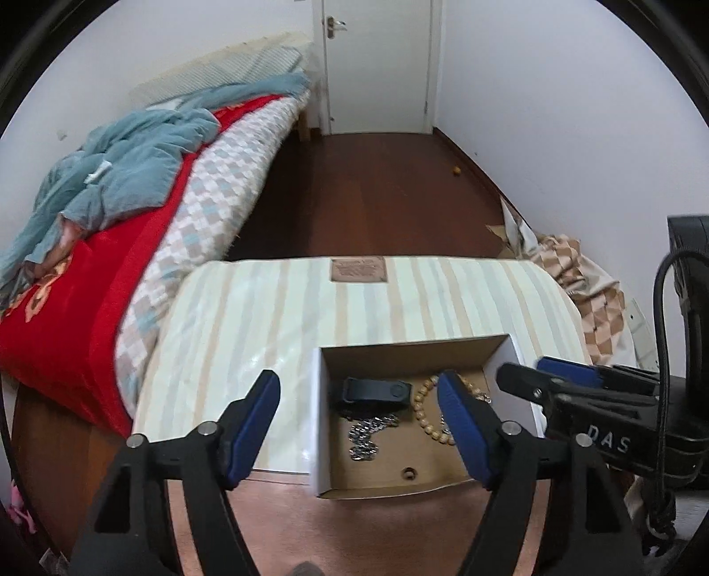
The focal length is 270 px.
**Which of these two is further from the camera: the spot at pixel (228, 271), the spot at pixel (365, 214)? Tell me briefly.**
the spot at pixel (365, 214)

**Next: depth of the spot at pixel (530, 202) minus depth of the spot at pixel (278, 465). Tell me briefly.**
By about 789 mm.

**I need to know: is the spot at pixel (535, 387) over 84 mm from the camera? (Y/N)**
Y

**Verify: the spot at pixel (360, 78) has smaller depth from the camera than the spot at pixel (578, 305). (Y/N)**
N

**Between the spot at pixel (535, 387) and the spot at pixel (360, 78), what's the distance? Tell me briefly.**
It comes to 2262 mm.

